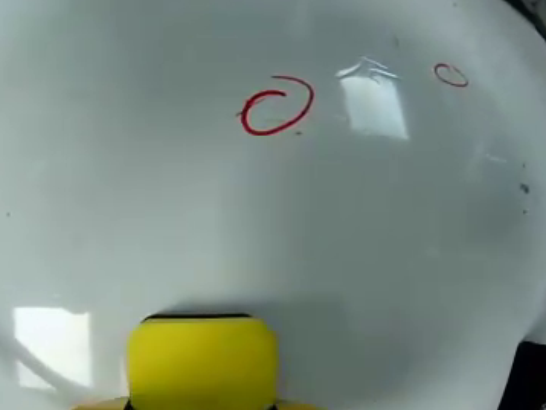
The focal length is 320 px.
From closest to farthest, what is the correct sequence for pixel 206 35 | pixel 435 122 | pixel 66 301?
pixel 66 301
pixel 206 35
pixel 435 122

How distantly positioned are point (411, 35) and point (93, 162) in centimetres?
22.4

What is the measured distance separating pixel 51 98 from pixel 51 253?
0.08 m

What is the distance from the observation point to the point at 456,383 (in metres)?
0.14

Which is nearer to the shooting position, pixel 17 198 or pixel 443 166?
pixel 17 198

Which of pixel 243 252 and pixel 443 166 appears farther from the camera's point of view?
pixel 443 166

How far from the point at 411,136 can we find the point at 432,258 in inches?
2.62

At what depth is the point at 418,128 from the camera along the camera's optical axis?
172 mm

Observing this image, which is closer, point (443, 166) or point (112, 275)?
point (112, 275)

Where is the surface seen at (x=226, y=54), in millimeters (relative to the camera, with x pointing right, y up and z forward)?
(-20, 79, 153)

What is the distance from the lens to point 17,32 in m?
0.13

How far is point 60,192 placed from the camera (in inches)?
4.56

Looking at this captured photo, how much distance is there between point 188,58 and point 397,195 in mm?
123

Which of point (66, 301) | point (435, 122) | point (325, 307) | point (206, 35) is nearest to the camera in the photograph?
point (66, 301)

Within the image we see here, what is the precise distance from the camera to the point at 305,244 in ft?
0.45

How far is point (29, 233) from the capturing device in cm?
10.8

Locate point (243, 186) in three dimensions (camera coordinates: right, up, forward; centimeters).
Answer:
(-1.2, 0.8, 13.6)

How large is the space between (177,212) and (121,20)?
0.392 ft

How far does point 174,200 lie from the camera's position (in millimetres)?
127

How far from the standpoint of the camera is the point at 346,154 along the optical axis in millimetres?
153

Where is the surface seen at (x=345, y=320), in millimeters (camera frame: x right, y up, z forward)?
(34, -49, 133)

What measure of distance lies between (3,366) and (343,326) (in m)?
0.15

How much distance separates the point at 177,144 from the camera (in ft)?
0.44
